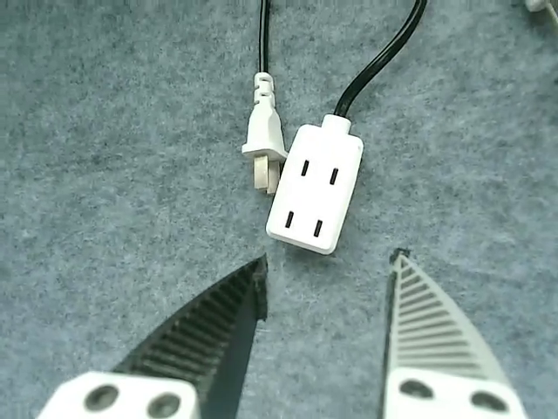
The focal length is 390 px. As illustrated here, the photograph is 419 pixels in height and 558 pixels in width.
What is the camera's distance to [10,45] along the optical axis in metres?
0.209

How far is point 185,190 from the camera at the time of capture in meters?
0.189

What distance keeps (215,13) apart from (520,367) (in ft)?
0.668

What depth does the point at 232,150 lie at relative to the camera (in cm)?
18.4

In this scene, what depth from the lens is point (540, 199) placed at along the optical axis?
159 millimetres

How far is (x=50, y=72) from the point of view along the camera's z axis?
8.02 inches

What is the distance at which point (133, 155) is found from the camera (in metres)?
0.194

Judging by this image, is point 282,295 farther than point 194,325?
Yes

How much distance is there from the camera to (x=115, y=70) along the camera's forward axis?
7.72 inches

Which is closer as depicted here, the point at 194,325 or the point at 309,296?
the point at 194,325

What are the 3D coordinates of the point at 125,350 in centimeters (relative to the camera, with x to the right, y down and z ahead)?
(-7.6, 7.0, 19.6)

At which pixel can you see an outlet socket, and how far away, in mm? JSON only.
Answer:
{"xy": [314, 196], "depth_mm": 157}

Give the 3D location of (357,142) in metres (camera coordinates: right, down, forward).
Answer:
(0.031, -0.027, 0.157)

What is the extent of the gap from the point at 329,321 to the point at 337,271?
0.89 inches

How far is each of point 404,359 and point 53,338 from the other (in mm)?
189

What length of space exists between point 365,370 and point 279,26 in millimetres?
158

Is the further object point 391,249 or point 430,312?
point 391,249

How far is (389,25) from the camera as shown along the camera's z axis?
0.557ft
